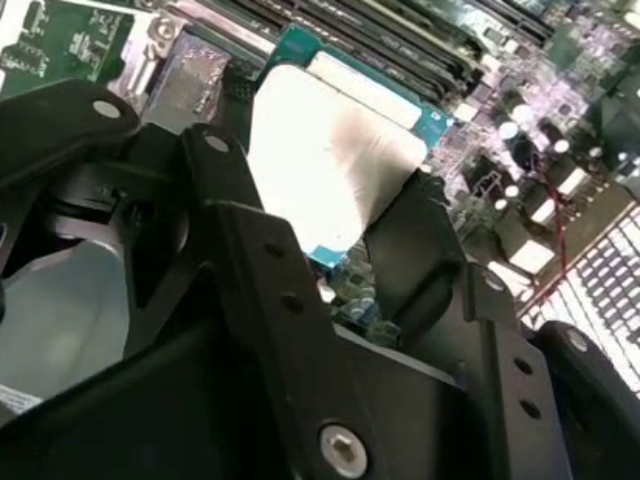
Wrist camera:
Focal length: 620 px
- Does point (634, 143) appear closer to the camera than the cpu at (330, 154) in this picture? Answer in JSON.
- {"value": false}
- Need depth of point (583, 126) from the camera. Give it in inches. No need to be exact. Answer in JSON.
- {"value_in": 11}
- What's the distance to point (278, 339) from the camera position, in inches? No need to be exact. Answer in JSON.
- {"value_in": 3}
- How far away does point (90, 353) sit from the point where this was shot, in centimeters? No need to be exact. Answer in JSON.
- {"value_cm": 25}
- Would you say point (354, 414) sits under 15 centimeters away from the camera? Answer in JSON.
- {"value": true}
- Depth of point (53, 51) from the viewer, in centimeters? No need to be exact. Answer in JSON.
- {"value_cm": 25}
